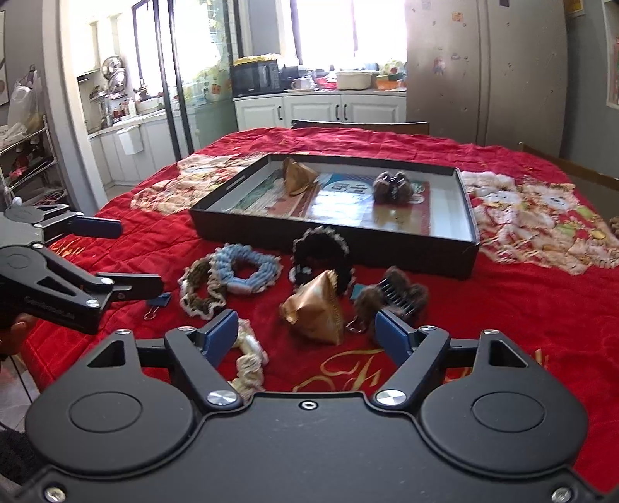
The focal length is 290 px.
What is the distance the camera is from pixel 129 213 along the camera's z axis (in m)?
0.440

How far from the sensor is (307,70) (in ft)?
6.552

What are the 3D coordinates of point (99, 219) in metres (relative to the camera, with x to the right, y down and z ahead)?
(-0.201, -0.023, 0.225)

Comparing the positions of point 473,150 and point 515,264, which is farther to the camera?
point 473,150

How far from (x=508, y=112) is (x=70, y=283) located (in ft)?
5.431

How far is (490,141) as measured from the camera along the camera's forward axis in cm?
121.2

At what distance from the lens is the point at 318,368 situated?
0.612 feet

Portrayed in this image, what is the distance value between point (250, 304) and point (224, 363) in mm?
63

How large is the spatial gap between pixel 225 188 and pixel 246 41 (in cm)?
244.4

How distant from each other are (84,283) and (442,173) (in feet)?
1.476

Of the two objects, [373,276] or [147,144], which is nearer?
[373,276]

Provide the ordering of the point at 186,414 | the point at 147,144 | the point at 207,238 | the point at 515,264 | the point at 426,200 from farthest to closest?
the point at 147,144 → the point at 426,200 → the point at 207,238 → the point at 515,264 → the point at 186,414

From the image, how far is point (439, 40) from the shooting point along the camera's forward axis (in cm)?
105.0

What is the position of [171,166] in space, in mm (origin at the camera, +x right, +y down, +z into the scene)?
(-311, -176, 586)

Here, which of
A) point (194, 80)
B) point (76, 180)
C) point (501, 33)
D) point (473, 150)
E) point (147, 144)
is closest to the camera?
point (473, 150)

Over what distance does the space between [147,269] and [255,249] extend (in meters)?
0.133

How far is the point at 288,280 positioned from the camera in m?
0.266

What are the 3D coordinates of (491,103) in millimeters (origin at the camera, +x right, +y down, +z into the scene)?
(926, -706, 1109)

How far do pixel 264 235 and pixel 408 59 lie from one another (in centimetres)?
138.5

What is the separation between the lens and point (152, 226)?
1.271 feet

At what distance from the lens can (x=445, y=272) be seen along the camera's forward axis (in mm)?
249

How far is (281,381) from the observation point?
0.181 meters

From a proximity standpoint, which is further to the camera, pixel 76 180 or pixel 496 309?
pixel 76 180
